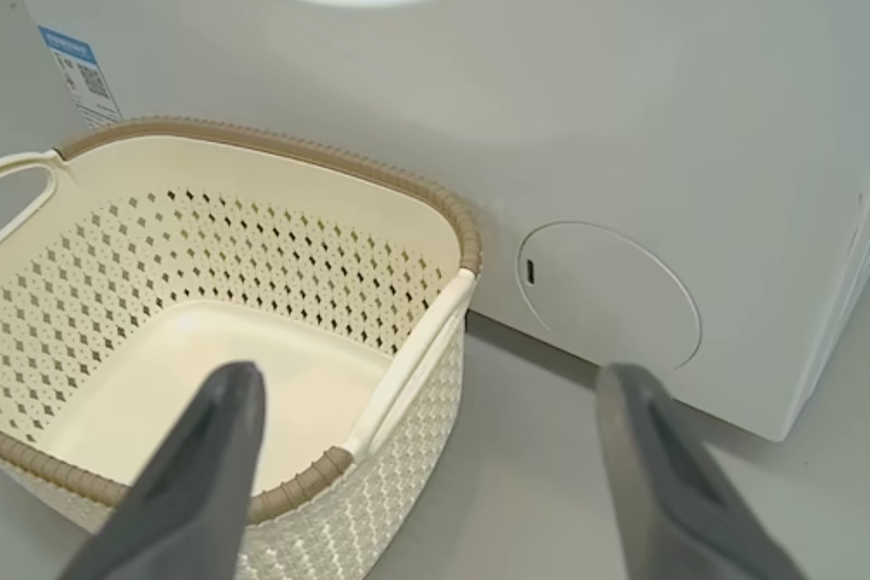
[INFO] the round cover grasp width: 11.0cm
[INFO] lens-to-round cover distance: 47.1cm
